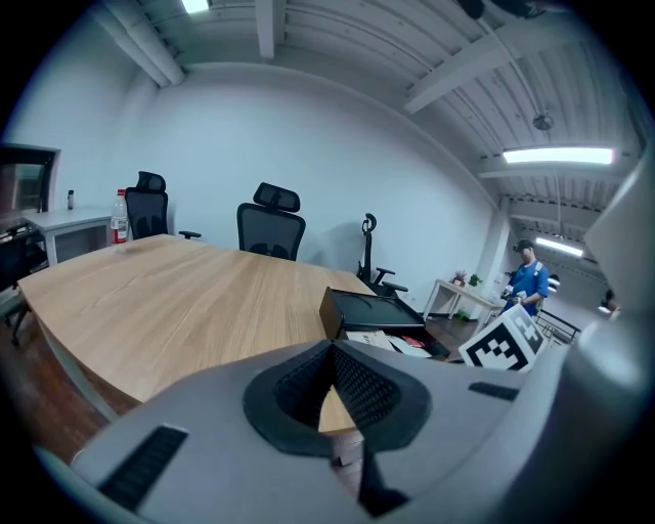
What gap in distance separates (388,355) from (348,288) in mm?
631

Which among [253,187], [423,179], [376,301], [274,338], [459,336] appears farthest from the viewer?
[459,336]

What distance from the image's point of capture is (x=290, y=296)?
1.556 feet

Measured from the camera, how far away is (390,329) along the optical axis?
0.31 meters

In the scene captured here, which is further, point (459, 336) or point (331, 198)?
point (459, 336)

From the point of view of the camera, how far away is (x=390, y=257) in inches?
76.02

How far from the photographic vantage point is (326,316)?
0.36m

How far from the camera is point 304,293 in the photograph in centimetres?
52.9

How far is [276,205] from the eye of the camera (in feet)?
3.63

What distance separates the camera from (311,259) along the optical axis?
171.0 cm

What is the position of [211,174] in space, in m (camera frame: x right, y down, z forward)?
(-1.227, -0.917, 1.231)

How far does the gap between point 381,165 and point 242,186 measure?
1.55 metres

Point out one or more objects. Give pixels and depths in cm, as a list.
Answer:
- box (367, 310): 35.6 cm

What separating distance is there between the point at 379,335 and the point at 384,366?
0.26 meters

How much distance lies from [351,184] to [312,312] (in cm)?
156.5

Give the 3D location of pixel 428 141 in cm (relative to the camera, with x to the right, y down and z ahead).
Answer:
(136.7, -169.9, 160.9)

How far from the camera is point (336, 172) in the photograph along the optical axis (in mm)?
1516

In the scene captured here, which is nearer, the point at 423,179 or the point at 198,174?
the point at 198,174
